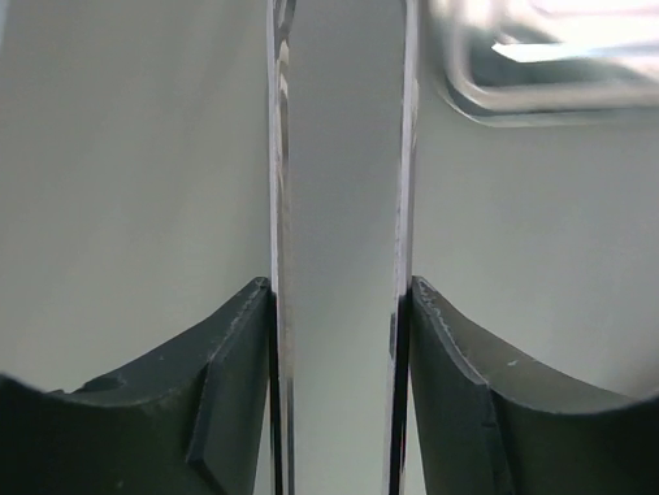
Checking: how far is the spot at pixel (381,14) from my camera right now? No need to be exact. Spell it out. Three hundred eleven millimetres
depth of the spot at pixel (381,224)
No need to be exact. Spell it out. Three hundred thirty-six millimetres
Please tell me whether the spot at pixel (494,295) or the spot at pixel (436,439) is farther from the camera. The spot at pixel (494,295)
